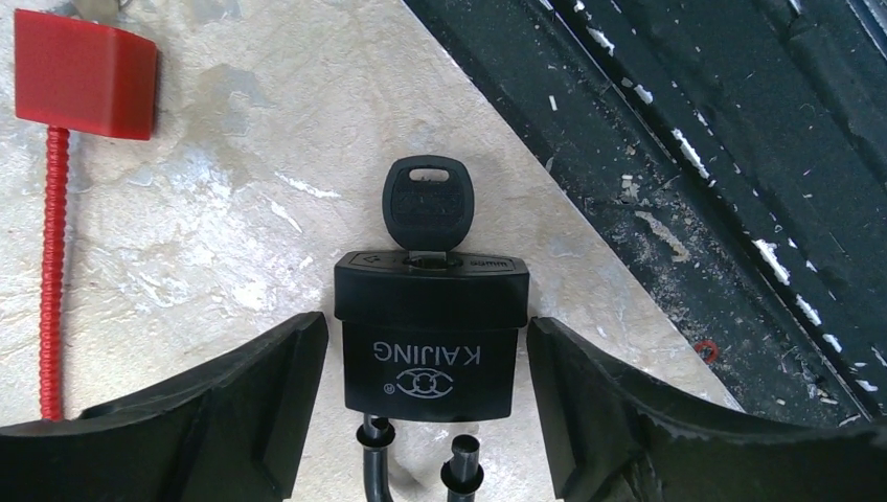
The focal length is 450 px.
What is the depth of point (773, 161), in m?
0.140
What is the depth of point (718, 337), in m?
0.156
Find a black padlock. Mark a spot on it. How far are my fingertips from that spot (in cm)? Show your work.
Where the fingertips would meet: at (427, 327), depth ≈ 14.8 cm
Black padlock: at (429, 305), depth ≈ 12.6 cm
Forward = object depth - fingertip depth = 12.6 - 14.8 = -2.2 cm
Right of the fingertips ≈ 0.2 cm
Down from the fingertips ≈ -1.0 cm
Total distance = √(forward² + right² + down²) = √((-2.2)² + 0.2² + (-1.0)²) = 2.4 cm
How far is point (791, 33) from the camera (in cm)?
13.3
